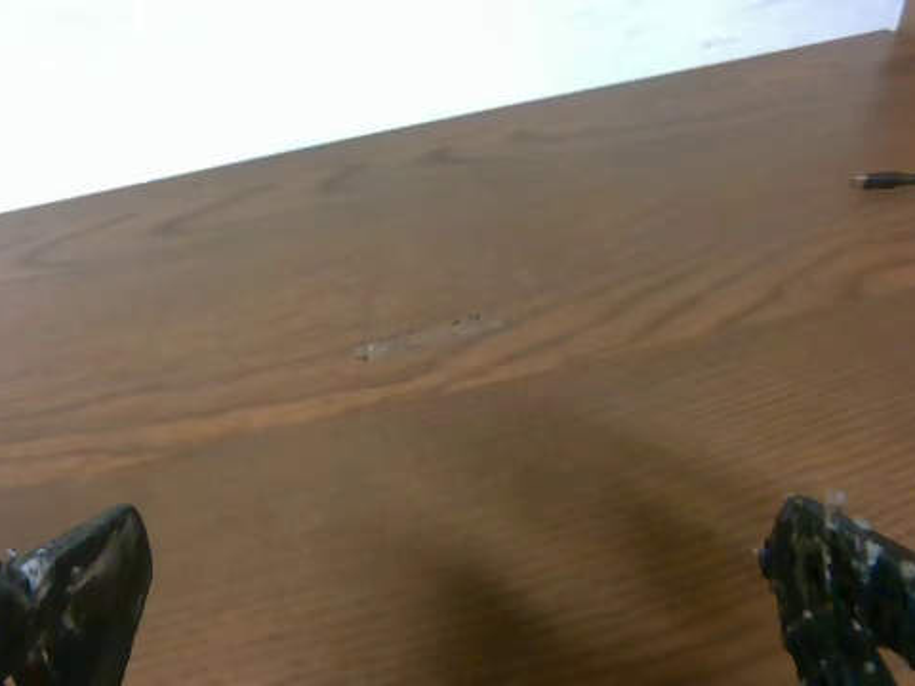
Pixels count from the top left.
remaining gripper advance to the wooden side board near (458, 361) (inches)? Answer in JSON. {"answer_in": 8.2}
